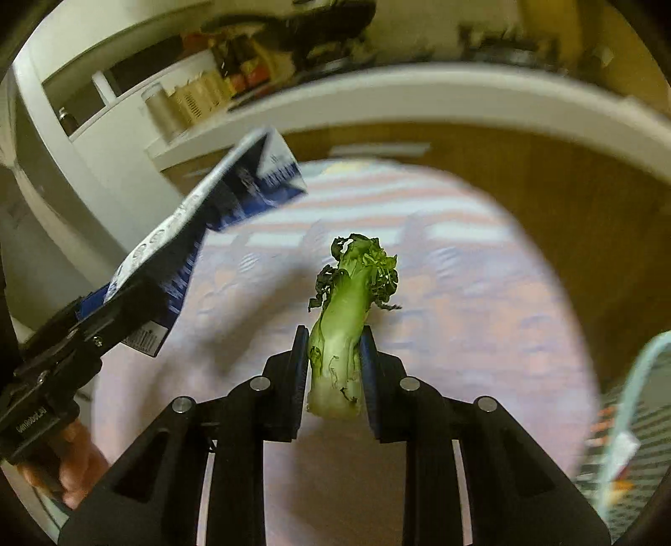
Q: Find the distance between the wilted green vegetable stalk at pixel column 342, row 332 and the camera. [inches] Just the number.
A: 4.2
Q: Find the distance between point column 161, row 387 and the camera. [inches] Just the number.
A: 8.2
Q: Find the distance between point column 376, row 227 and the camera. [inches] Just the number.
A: 9.5
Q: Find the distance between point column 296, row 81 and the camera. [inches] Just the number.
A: 16.5
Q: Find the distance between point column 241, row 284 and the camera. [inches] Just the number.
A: 10.0
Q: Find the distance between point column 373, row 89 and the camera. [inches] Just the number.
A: 9.5
